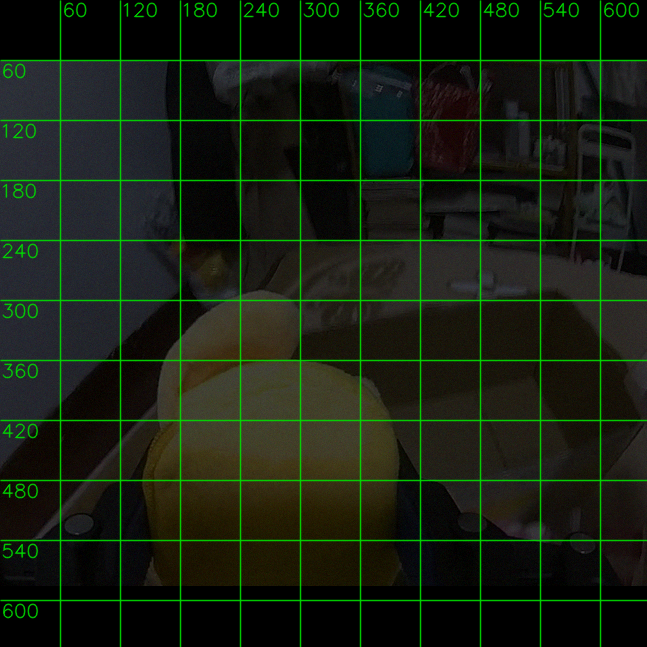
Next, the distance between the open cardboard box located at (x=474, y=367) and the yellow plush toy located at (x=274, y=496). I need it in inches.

12.2in

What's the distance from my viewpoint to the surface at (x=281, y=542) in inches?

3.2in

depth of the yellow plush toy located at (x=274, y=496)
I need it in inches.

3.1in

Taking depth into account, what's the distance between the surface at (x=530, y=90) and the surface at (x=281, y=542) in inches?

56.6in

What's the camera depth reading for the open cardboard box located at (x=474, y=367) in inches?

13.8in

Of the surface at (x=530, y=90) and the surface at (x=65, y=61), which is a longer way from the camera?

the surface at (x=530, y=90)

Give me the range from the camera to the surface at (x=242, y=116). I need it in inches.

38.9in

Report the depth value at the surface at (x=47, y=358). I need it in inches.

36.1in

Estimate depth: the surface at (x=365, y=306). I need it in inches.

21.2in

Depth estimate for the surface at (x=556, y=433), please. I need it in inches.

12.5in

